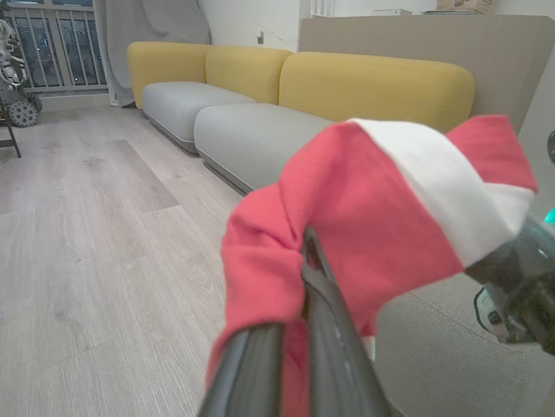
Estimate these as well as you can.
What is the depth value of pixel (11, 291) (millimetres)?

864 mm

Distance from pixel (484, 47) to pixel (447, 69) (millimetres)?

216 mm

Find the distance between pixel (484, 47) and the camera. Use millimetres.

1088 mm

